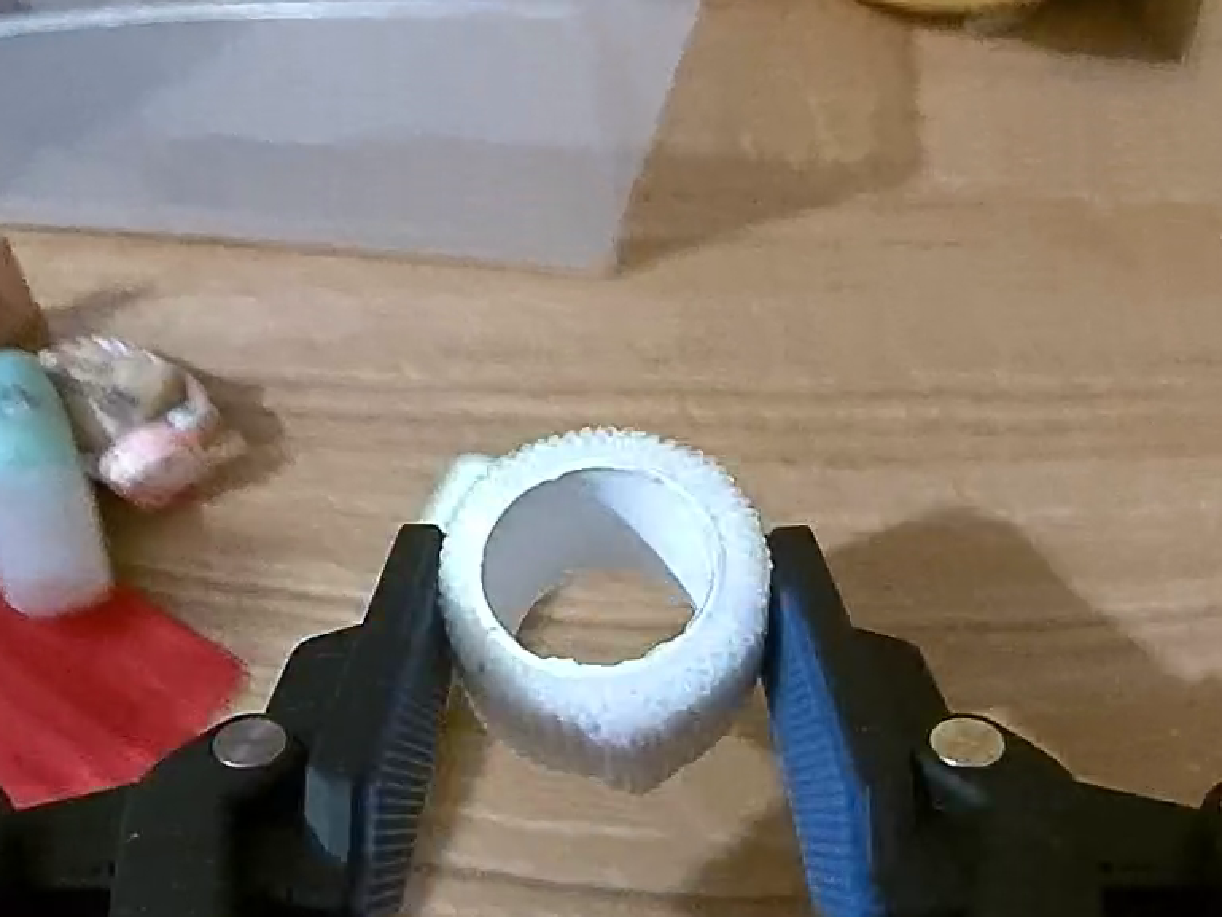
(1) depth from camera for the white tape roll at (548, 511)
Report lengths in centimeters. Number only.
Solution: 11.5
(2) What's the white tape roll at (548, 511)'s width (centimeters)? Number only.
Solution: 3.5
